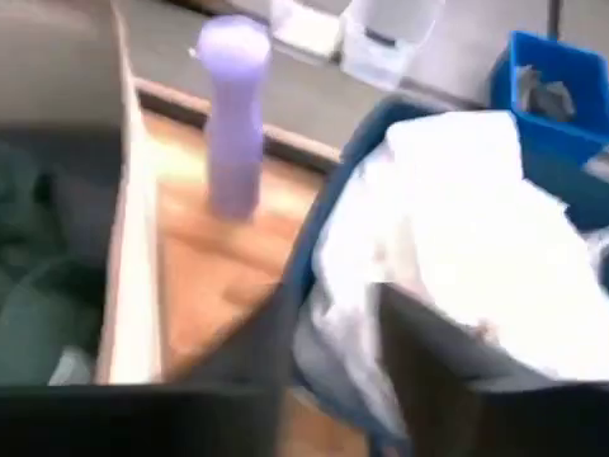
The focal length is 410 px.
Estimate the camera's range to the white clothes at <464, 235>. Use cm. That's 30.4 cm.
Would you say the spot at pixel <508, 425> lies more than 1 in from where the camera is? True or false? true
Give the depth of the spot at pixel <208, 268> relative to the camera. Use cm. 42.9 cm.
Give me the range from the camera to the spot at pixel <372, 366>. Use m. 0.290 m, roughly.
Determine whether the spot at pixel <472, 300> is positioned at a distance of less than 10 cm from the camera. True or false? false
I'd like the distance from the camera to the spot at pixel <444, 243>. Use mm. The spot at pixel <444, 243> sits about 301 mm away.
